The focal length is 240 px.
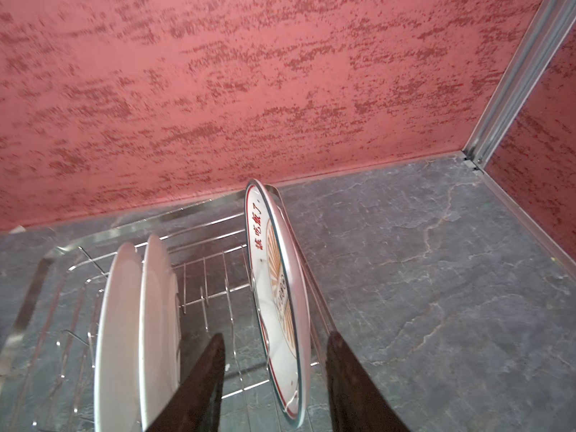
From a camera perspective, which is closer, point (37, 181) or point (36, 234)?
point (37, 181)

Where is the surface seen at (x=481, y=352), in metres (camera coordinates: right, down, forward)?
(0.218, 0.145, 0.295)

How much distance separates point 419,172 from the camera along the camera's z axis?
471 mm

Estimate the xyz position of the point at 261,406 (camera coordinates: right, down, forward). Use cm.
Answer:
(-3.0, 19.9, 27.4)

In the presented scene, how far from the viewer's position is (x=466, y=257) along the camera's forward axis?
0.365 m

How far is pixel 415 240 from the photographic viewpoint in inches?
15.26

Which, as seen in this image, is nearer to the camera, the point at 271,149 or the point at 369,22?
the point at 369,22

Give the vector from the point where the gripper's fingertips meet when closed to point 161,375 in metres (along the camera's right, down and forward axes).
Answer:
(-0.085, 0.060, 0.077)

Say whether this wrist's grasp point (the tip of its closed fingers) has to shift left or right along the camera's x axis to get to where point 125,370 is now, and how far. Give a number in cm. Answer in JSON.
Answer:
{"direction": "left", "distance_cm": 11.0}

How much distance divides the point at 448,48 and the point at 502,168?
25.5cm

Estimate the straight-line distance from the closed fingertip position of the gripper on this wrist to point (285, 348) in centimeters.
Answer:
16.3

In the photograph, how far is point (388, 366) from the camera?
0.957ft

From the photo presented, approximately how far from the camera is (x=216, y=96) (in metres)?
0.361

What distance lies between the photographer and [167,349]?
188 mm

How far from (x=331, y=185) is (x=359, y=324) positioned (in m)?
0.236

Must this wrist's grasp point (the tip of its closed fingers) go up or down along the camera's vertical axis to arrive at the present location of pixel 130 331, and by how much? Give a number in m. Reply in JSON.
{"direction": "down", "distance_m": 0.036}

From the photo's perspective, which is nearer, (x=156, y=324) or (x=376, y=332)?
(x=156, y=324)

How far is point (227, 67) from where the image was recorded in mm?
334

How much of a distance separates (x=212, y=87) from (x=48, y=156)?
31.3cm

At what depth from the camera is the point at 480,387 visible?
276mm

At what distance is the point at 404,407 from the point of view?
26.9 centimetres

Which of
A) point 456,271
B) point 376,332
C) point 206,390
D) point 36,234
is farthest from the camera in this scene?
point 36,234

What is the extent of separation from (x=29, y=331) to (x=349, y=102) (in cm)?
59.9

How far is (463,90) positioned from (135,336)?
56.6cm

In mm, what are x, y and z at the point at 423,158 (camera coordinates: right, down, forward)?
(275, -111, 515)

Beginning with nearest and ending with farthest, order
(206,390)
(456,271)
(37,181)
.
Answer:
(206,390), (456,271), (37,181)

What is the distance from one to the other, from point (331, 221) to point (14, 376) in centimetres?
49.5
